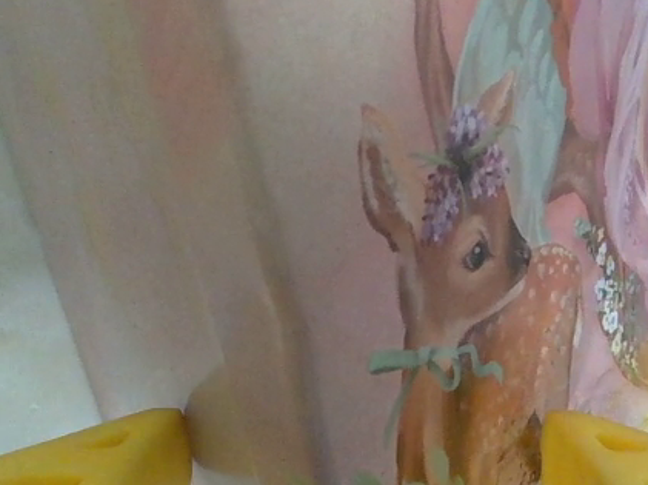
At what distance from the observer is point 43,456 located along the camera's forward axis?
0.08 meters

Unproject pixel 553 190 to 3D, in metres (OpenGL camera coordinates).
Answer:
(0.032, 0.007, -0.084)

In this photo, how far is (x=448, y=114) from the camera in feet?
0.22

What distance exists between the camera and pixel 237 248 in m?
0.06

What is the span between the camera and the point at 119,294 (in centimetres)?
9.3

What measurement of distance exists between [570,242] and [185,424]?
0.07 metres

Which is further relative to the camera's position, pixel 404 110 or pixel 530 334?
pixel 530 334

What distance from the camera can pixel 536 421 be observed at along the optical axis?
8.9 centimetres

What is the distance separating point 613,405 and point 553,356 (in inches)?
1.03

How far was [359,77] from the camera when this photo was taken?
0.06 m

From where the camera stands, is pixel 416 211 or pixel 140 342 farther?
pixel 140 342

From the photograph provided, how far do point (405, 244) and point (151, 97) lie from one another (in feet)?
0.10

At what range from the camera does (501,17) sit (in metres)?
0.07

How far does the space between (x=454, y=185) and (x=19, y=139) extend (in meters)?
0.08

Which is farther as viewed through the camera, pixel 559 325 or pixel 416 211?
pixel 559 325

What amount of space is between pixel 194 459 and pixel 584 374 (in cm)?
6.3

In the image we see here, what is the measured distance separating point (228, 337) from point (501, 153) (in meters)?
0.04

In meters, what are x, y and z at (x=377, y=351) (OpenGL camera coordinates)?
(0.006, -0.012, -0.067)

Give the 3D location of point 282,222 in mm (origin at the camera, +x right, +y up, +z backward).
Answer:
(-4, 2, -58)

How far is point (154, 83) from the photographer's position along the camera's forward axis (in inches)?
2.40

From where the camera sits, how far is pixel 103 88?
0.230 ft
